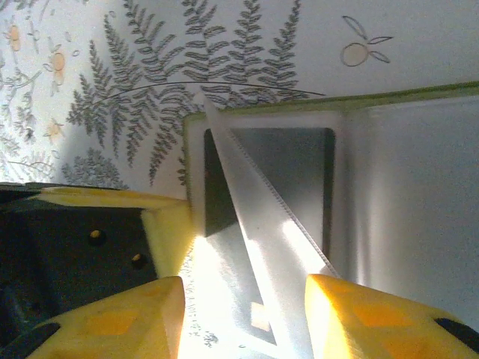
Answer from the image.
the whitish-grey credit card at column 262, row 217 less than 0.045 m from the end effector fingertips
Yes.
